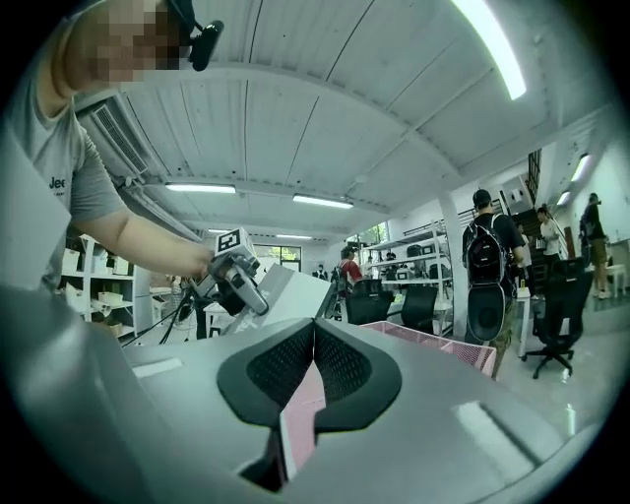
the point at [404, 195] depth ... 3.01 metres
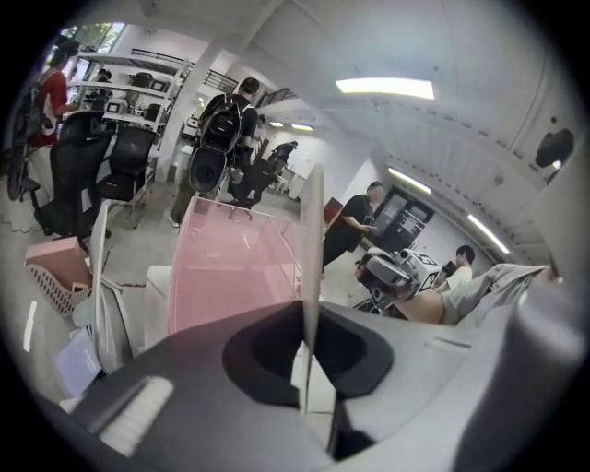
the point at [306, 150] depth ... 4.15 metres
